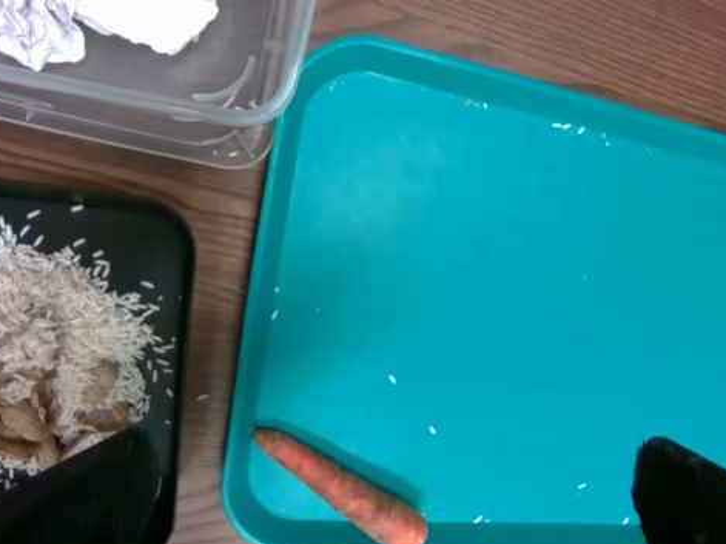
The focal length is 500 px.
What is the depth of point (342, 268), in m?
0.294
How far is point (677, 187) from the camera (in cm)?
34.5
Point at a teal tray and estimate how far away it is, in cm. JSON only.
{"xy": [544, 262], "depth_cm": 32.7}
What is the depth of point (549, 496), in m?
0.355
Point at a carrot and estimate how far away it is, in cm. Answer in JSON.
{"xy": [384, 517], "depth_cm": 29.7}
